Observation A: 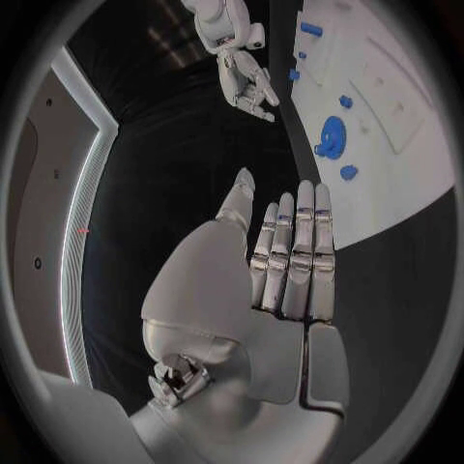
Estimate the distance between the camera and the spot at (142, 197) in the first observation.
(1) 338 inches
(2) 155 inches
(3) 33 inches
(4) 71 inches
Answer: 3
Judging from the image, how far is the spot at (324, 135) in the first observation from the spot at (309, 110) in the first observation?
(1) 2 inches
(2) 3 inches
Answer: 2
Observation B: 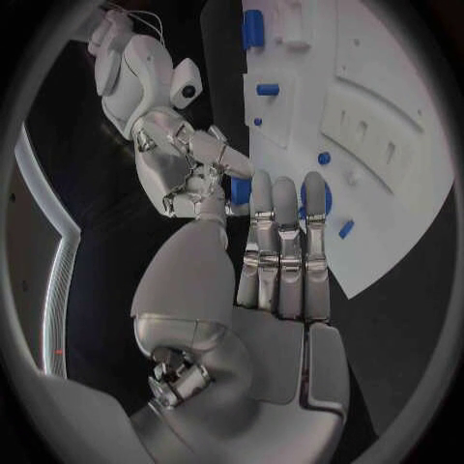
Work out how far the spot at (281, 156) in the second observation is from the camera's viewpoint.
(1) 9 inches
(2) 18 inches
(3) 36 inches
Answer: 1
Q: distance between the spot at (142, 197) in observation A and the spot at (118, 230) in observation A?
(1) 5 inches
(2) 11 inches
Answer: 2
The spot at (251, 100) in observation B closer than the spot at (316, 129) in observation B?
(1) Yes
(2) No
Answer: 2
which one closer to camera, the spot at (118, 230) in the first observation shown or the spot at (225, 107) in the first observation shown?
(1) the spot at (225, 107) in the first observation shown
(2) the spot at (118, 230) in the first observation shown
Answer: 2
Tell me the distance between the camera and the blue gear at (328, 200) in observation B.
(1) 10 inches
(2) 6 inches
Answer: 2
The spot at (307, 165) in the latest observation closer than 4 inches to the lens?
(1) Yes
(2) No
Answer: 2
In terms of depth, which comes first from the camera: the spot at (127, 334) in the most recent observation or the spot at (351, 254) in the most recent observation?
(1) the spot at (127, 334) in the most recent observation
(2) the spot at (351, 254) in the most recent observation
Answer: 2
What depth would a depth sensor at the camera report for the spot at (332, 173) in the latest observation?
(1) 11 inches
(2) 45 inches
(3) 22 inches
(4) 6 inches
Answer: 4
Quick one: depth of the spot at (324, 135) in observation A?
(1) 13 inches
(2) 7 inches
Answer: 2
